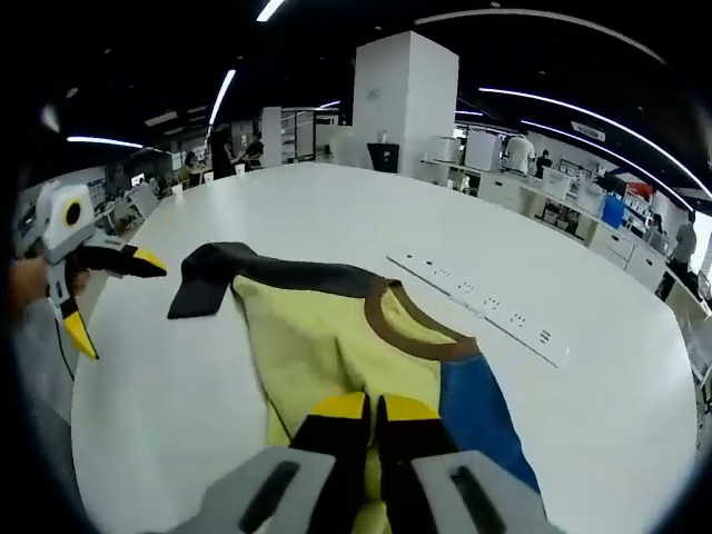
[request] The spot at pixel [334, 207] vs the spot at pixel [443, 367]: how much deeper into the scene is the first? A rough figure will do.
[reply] About 39 centimetres
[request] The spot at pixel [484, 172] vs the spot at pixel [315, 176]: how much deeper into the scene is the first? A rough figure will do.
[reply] About 77 centimetres
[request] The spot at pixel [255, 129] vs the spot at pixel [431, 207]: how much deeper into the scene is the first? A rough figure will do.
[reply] About 414 centimetres
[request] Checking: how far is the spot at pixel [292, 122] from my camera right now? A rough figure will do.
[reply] About 517 centimetres
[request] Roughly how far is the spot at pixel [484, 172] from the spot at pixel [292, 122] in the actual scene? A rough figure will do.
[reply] About 582 centimetres
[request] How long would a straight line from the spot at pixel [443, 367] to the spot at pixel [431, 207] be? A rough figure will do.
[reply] About 53 centimetres
